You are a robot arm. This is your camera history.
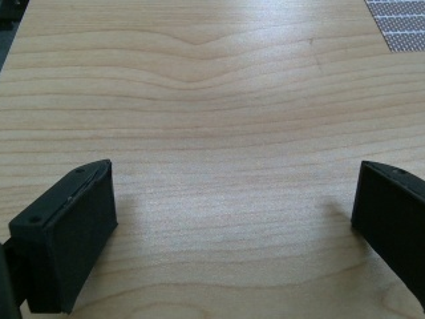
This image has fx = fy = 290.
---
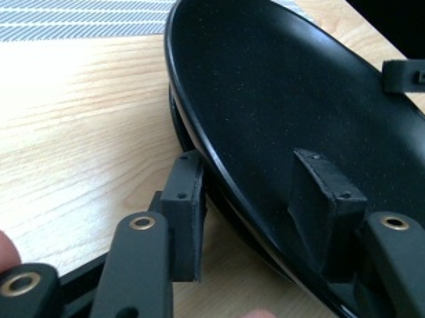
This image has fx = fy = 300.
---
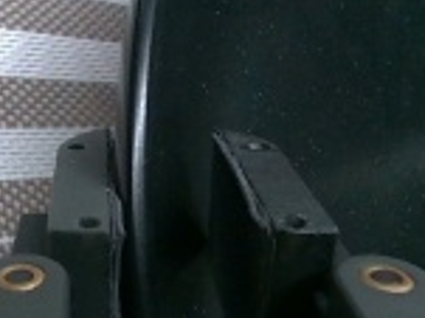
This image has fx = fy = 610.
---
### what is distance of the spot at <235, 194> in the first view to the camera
approx. 106 mm

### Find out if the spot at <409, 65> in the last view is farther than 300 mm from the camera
no

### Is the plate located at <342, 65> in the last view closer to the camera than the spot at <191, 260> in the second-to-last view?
no

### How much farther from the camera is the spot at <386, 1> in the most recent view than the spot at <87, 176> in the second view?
74 mm

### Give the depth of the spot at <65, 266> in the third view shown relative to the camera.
approx. 75 mm

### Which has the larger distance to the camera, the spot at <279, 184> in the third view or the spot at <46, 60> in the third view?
the spot at <46, 60> in the third view

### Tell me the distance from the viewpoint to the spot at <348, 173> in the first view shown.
approx. 111 mm

